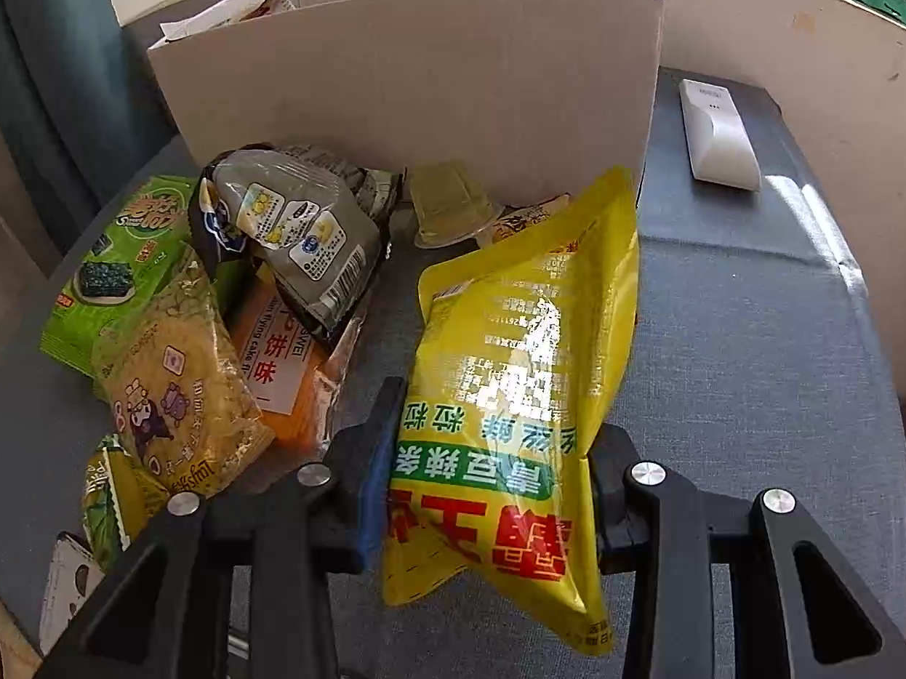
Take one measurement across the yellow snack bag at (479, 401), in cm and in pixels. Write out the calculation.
True size: about 4.6 cm
Endpoints: (404, 396), (608, 411)
Size in the image = sqrt((608 - 404)^2 + (411 - 396)^2) = 205 px
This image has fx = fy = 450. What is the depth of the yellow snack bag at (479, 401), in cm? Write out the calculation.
Distance from the camera = focal length * true size / size in the image = 450 * 4.6 / 205 = 10.1 cm
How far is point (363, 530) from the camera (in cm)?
7.0
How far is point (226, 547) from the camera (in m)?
0.062
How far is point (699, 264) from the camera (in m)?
0.206
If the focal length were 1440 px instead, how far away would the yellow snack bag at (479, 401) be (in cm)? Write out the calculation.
Distance from the camera = focal length * true size / size in the image = 1440 * 4.6 / 205 = 32.3 cm
